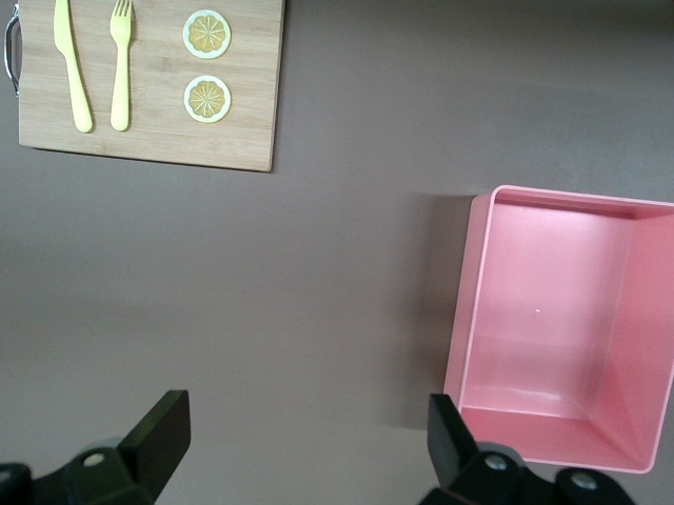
### Depth comparison between the surface at <284, 364> and the bin located at <471, 317>: which is farther?
the surface at <284, 364>

### How far does the camera sit from the surface at <486, 72>?
521 mm

### Checking: how far is the surface at <477, 409> from my camera right now?
574 mm

### What is the true 3D distance from the bin located at <471, 317> to the surface at <65, 487>?
432 mm

### Of the surface at <76, 335> and the surface at <65, 487>, which one is farther from the camera?
the surface at <76, 335>

### Taking depth into account, what's the distance between the surface at <477, 409> and the surface at <486, 72>?
458 mm

### camera to the surface at <356, 161> distance pls
538 mm

